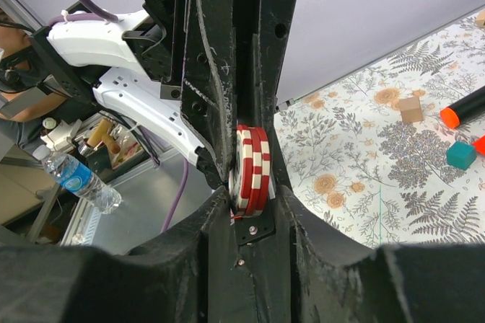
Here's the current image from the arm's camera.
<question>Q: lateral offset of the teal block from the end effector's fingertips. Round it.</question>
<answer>0.28 m right.</answer>
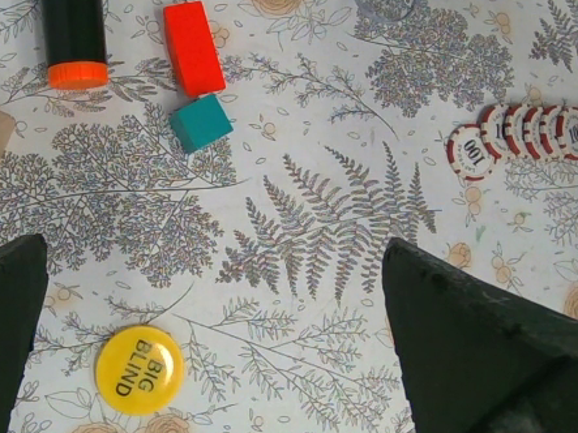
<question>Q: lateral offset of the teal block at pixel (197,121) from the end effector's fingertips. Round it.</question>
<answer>0.01 m left.</answer>
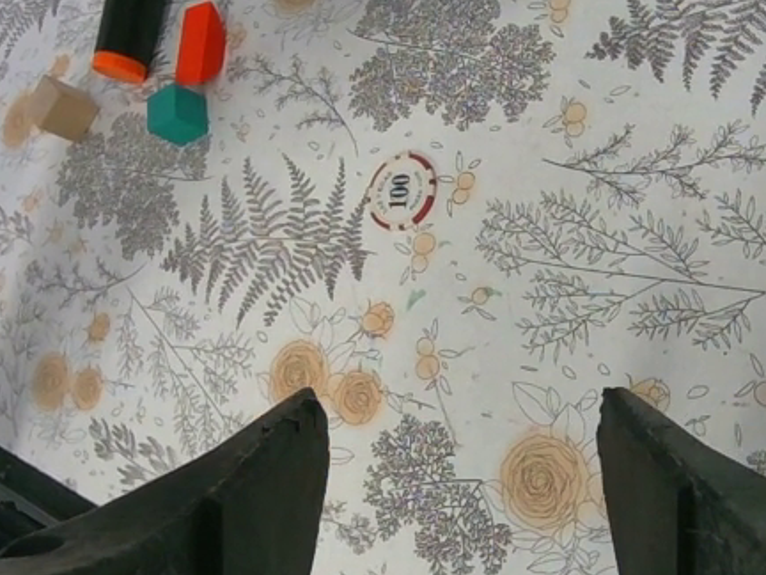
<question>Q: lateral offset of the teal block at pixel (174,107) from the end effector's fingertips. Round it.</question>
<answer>0.17 m left.</answer>
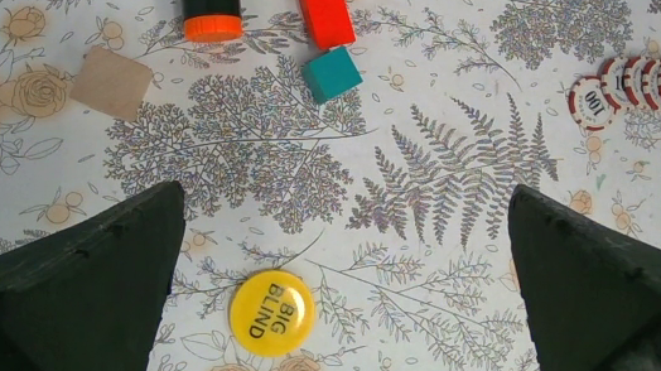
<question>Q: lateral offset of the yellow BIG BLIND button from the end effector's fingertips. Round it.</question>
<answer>0.04 m left.</answer>
